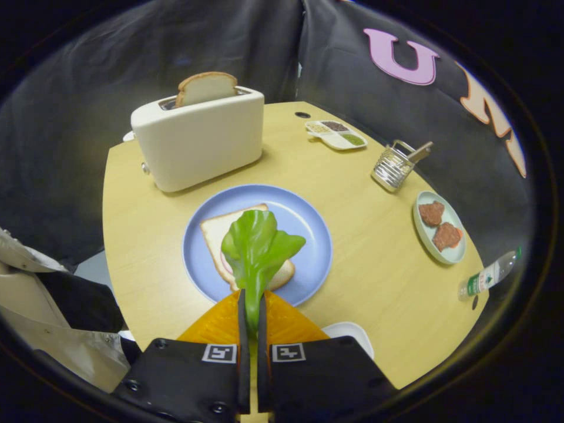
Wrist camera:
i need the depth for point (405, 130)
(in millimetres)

roughly 499 millimetres

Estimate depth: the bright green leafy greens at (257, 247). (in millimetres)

roughly 148 millimetres

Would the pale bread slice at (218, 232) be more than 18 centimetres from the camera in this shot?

yes

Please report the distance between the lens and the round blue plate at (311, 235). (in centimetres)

roughly 28.4 centimetres

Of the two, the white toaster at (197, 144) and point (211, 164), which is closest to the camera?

the white toaster at (197, 144)

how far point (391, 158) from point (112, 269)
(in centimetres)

roughly 57.4 centimetres

